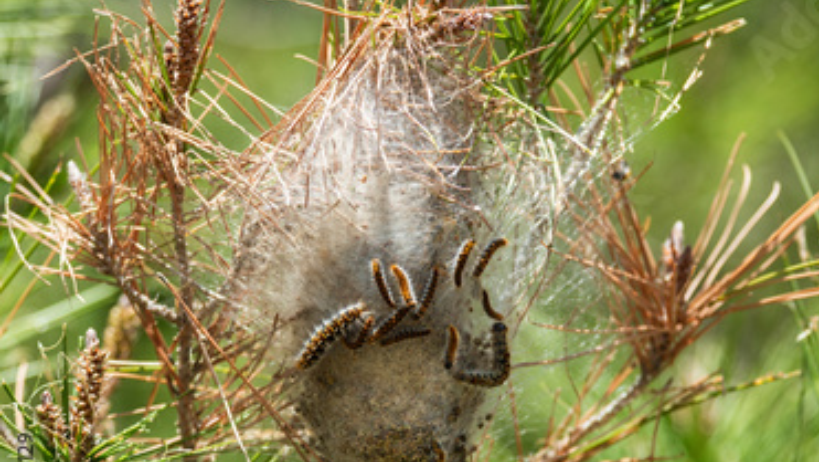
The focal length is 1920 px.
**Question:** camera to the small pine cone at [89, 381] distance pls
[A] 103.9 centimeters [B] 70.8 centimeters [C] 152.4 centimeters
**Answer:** B

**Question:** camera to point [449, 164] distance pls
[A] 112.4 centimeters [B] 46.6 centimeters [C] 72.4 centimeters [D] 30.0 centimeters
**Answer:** C

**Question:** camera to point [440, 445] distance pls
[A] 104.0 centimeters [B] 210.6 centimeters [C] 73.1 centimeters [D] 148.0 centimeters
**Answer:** C

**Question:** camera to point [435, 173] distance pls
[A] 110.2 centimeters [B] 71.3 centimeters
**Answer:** B

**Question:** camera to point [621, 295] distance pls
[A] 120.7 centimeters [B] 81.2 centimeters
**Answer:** B

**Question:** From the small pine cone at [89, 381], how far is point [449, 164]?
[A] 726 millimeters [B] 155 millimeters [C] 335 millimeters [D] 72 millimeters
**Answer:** B

